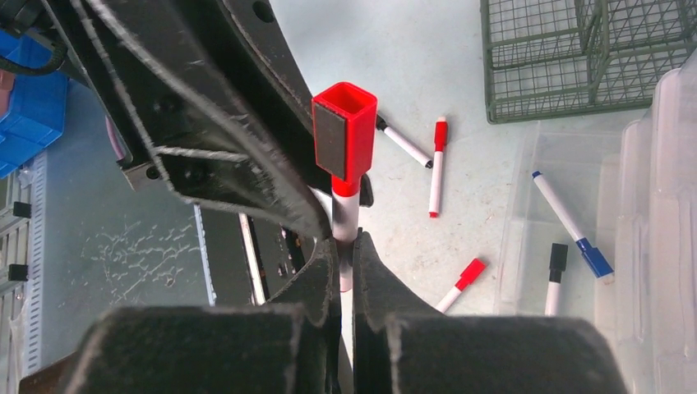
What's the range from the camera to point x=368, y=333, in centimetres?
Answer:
Somewhere near 4.2 centimetres.
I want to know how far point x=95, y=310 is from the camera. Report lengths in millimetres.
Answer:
526 millimetres or so.
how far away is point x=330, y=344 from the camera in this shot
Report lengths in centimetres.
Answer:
About 4.5 centimetres from the camera.
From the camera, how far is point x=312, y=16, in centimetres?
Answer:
I'd say 51.5 centimetres.
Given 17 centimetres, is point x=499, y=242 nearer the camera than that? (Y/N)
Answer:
N
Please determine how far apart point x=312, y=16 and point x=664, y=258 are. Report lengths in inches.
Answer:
Looks like 19.6 inches.
